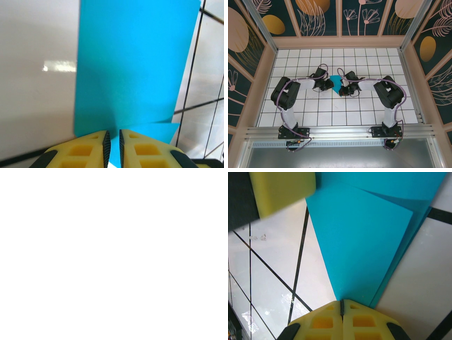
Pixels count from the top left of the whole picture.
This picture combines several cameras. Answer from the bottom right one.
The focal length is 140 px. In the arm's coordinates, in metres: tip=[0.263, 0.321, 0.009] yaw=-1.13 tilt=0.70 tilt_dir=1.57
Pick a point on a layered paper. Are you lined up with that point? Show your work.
Layered paper: pixel (368, 242)
Spot straight below the gripper: (344, 307)
Error right in the picture: about 0.018 m
Error up in the picture: about 0.045 m
Picture right, in the arm's axes = (cos(yaw), sin(yaw)) = (cos(-1.13), sin(-1.13)) = (0.427, -0.904)
Picture up, in the arm's axes = (-sin(yaw), cos(yaw)) = (0.904, 0.427)
Move = error right * picture right + error up * picture up = 0.018 * (0.427, -0.904) + 0.045 * (0.904, 0.427) = (0.048, 0.003) m
Goal = tip + move = (0.263, 0.321) + (0.048, 0.003) = (0.311, 0.324) m
Distance to move = sqrt(0.048^2 + 0.003^2) = 0.048 m
Lined up (within 0.02 m)? 0.048 >= 0.02, so no
